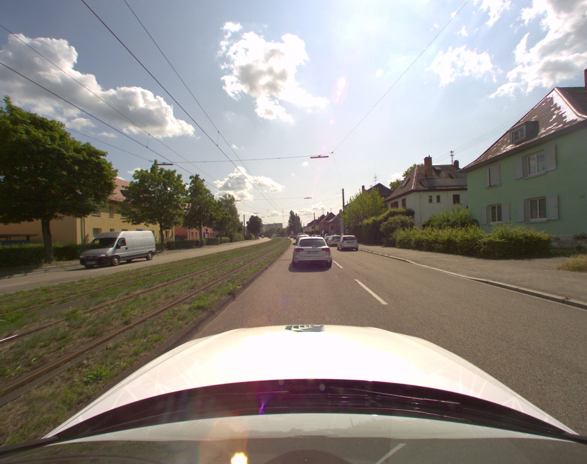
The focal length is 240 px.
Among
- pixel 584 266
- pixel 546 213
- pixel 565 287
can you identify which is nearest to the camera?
pixel 565 287

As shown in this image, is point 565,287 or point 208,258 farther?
point 208,258

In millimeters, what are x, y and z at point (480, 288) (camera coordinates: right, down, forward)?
(5152, 1538, 6352)

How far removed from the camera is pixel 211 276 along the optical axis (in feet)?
27.2

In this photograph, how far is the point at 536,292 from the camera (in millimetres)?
5592

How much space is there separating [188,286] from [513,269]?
11603 millimetres

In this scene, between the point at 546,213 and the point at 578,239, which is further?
the point at 546,213

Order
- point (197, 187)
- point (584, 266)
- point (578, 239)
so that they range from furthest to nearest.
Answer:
point (197, 187) → point (578, 239) → point (584, 266)

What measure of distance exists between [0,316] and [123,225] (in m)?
34.0

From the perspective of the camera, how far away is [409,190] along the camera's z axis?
1256 inches

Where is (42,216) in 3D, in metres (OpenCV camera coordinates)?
(-16.89, -1.00, 16.69)

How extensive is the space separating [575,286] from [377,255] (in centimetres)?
1093

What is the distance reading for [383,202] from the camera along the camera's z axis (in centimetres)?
4375

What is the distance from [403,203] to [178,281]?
3373cm

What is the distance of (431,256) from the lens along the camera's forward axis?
13.8 metres

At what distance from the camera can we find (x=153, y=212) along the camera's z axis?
3118cm

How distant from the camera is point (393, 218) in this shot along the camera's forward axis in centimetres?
2627

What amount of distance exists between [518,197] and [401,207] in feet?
60.6

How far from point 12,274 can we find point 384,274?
64.7ft

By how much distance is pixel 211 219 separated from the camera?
1831 inches

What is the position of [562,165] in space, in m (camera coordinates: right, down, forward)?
(15.75, -3.84, 13.43)

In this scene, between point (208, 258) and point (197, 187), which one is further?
point (197, 187)

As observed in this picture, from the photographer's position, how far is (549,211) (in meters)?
14.1
